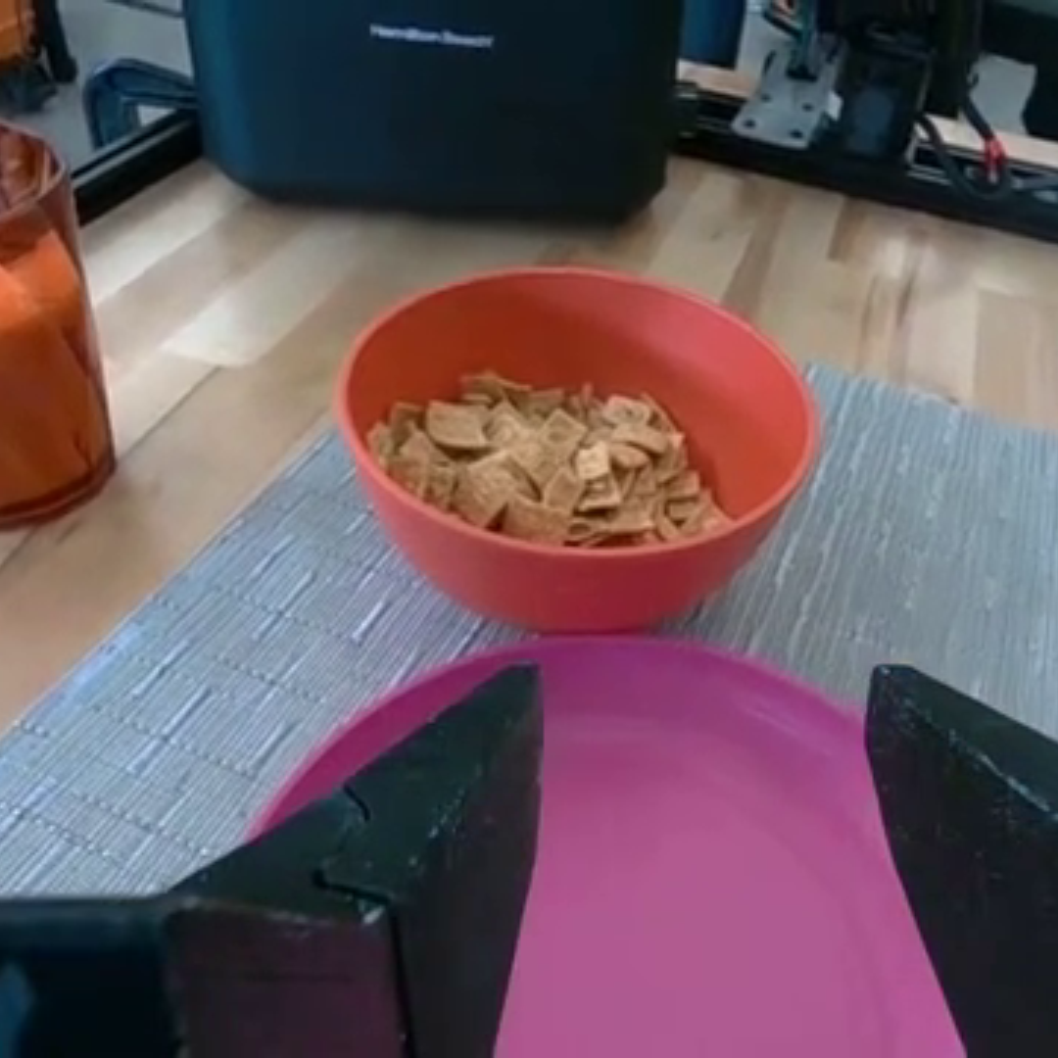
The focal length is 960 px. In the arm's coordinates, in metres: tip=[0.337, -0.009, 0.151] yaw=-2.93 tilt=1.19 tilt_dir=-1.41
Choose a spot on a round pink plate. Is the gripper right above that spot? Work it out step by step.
Round pink plate: pixel (700, 880)
Going straight down, the gripper lands: below the image
Gap right in the image ≈ 0.031 m
Gap up in the image ≈ 0.063 m
Image right, in the arm's axes = (cos(yaw), sin(yaw)) = (cos(-2.93), sin(-2.93)) = (-0.978, -0.210)
Image up, in the arm's axes = (-sin(yaw), cos(yaw)) = (0.210, -0.978)
Move = gap right × image right + gap up × image up = 0.031 × (-0.978, -0.210) + 0.063 × (0.210, -0.978) = (-0.017, -0.068) m
Target = tip + move = (0.337, -0.009) + (-0.017, -0.068) = (0.320, -0.077) m
Distance to move = √((-0.017)² + (-0.068)²) = 0.070 m
Lined up (within 0.02 m)? 0.070 ≥ 0.02, so no
